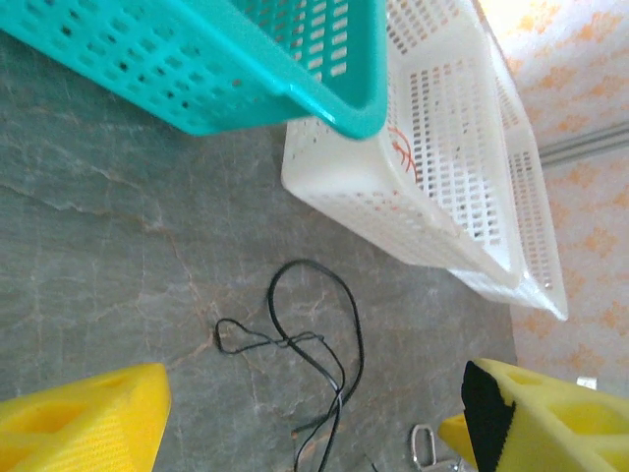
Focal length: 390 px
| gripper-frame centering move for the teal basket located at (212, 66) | left: 0.039 meters, up: 0.067 meters |
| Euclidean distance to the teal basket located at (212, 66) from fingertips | 0.119 meters |
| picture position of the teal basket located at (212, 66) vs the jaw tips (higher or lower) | higher |
